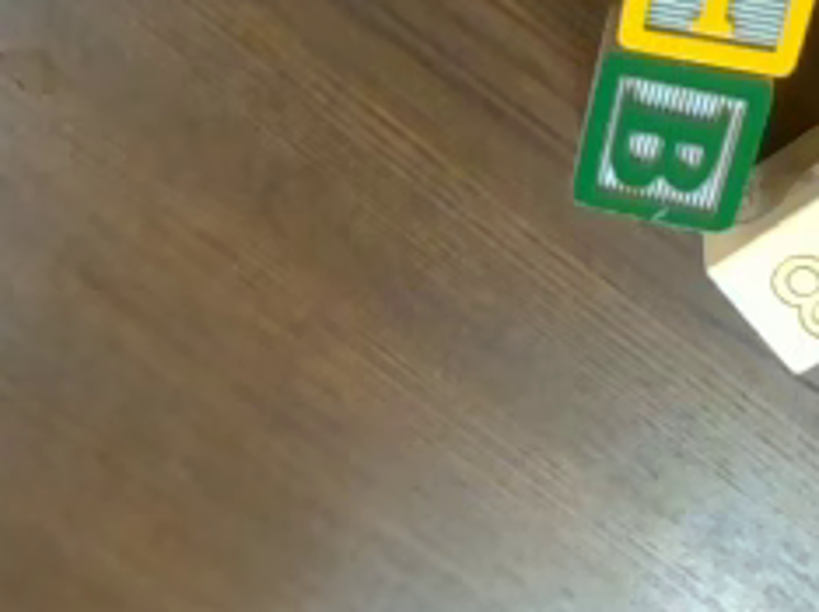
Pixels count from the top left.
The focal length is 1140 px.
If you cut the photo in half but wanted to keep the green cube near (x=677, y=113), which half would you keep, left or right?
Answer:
right
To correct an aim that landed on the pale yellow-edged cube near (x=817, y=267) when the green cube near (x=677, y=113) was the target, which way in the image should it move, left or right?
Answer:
left
